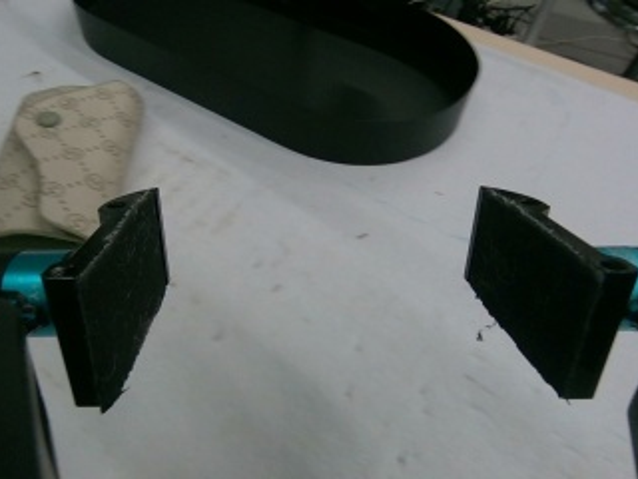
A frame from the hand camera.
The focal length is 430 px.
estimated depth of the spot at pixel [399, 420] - 160 millimetres
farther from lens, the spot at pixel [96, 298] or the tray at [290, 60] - The tray at [290, 60]
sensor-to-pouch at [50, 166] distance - 174 millimetres
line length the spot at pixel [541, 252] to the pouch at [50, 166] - 182 millimetres
